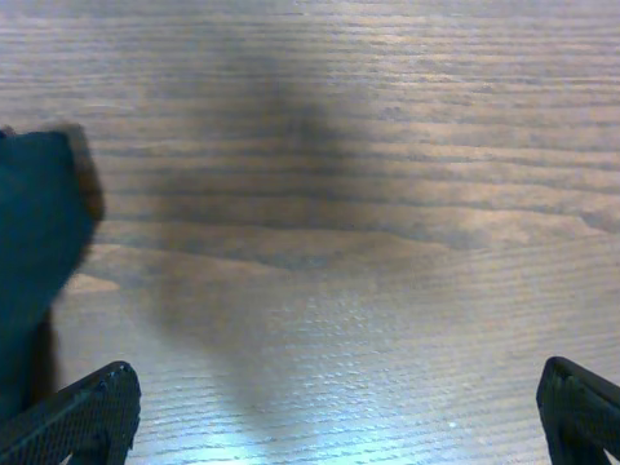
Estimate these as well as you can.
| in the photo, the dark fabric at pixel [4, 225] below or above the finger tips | Above. |
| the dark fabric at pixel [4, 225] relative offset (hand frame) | Left by 128 millimetres, up by 3 millimetres and forward by 77 millimetres. |
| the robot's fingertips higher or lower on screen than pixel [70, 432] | Higher. |
